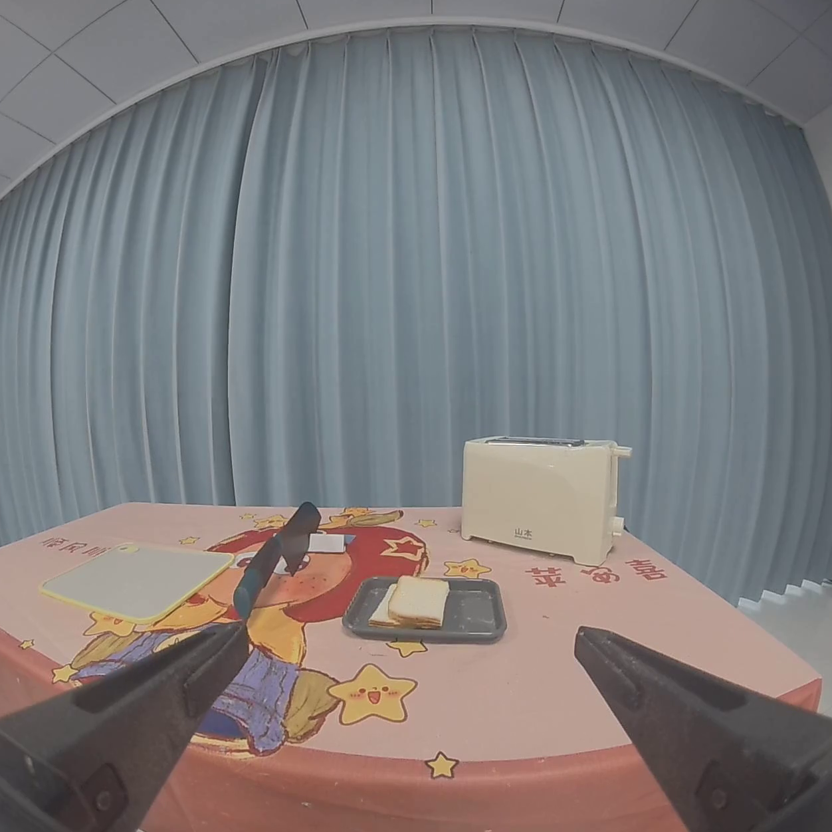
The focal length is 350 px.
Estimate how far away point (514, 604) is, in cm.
35.7
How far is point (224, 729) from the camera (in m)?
0.188
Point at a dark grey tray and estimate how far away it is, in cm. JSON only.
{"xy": [474, 605], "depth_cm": 35.8}
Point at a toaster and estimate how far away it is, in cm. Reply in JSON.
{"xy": [541, 494], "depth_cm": 45.9}
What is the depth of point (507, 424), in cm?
117.3
